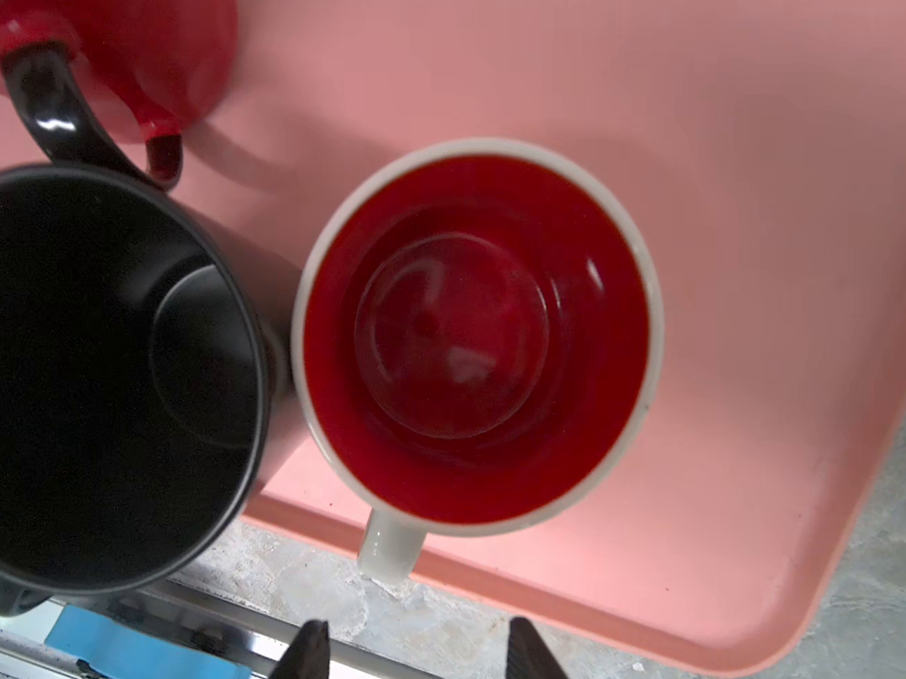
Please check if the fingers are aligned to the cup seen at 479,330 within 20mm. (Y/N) N
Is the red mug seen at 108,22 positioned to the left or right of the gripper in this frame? left
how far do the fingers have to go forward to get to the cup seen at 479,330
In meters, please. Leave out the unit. 0.103
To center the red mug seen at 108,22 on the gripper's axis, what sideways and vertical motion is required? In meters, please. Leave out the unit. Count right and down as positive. (-0.073, -0.111)
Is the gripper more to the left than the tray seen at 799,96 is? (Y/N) Y
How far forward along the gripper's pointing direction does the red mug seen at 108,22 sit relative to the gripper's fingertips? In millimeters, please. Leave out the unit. 82
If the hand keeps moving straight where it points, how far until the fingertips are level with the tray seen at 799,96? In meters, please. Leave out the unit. 0.136
